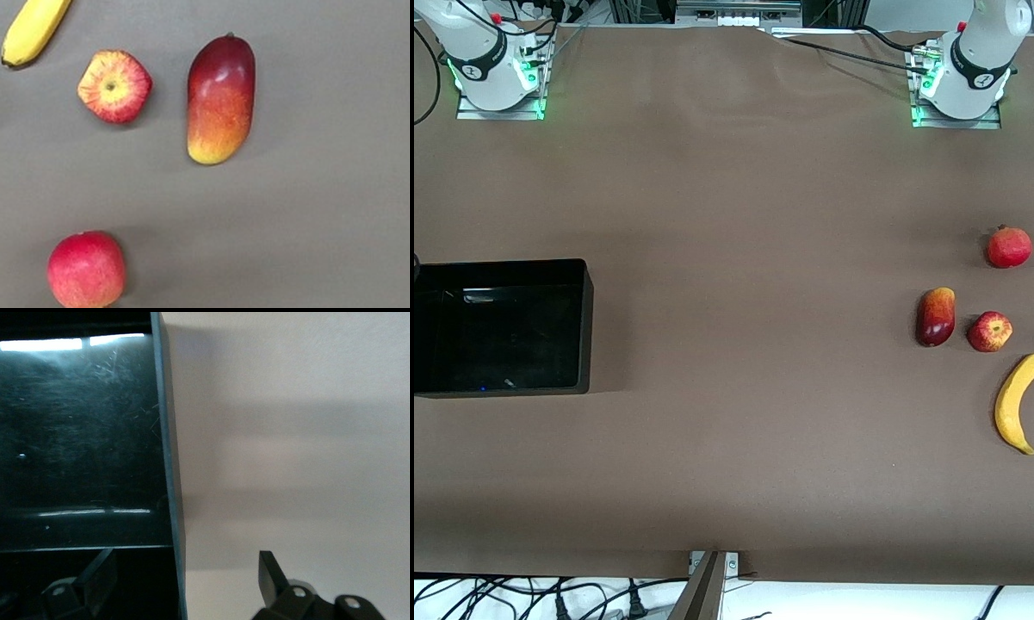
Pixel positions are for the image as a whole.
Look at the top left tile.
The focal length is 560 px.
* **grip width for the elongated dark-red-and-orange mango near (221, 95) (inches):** 2.4
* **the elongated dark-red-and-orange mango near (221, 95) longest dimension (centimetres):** 11.7
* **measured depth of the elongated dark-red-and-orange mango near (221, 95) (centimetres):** 50.5
